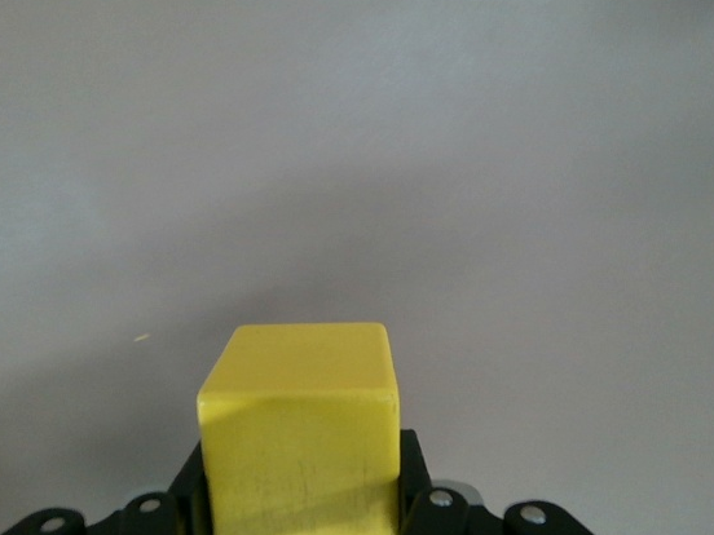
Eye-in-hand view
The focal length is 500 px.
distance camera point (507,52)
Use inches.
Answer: 15.3 inches
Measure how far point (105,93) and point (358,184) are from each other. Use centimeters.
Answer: 21.7 centimeters
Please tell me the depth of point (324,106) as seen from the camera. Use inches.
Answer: 15.7 inches
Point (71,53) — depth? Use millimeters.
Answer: 388 millimeters
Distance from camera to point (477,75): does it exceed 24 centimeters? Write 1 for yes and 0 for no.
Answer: 1
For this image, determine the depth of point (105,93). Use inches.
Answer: 15.6 inches
